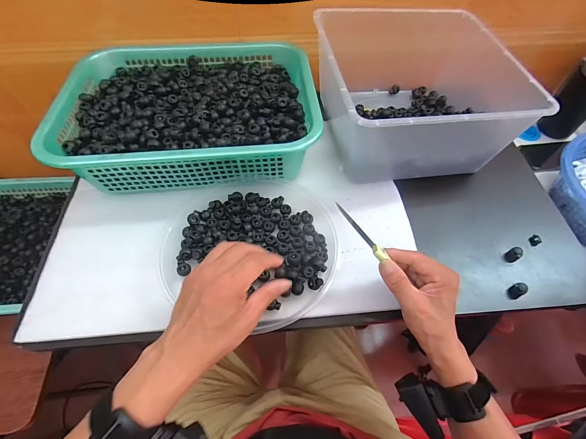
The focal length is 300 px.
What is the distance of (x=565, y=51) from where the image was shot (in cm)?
63.5

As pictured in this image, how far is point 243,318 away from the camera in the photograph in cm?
28.5

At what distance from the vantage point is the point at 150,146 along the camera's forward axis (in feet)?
1.41

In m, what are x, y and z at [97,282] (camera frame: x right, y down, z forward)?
(-0.270, 0.088, 0.420)

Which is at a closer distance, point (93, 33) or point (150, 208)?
point (150, 208)

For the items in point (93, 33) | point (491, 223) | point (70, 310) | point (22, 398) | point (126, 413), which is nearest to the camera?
point (126, 413)

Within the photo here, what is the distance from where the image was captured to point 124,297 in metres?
0.42

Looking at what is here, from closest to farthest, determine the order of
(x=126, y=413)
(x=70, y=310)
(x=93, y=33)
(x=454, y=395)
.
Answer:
(x=126, y=413), (x=454, y=395), (x=70, y=310), (x=93, y=33)

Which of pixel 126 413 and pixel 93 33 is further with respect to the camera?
pixel 93 33

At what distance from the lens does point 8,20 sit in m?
0.56

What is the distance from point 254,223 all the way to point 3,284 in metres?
0.49

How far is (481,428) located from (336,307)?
19.6cm

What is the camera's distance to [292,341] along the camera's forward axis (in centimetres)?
58.6

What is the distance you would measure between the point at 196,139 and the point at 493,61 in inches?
19.40

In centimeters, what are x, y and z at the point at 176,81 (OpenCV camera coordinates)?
(-20.4, -24.2, 54.8)

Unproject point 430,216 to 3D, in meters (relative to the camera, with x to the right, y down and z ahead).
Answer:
(0.220, -0.005, 0.468)

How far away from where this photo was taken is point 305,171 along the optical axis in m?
0.52

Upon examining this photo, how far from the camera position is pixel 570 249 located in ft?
1.42

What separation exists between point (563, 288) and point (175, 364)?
50.6cm

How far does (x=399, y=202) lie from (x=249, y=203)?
0.771ft

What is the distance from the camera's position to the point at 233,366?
1.794 feet

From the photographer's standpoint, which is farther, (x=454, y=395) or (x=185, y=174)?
(x=185, y=174)

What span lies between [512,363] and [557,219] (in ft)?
3.17
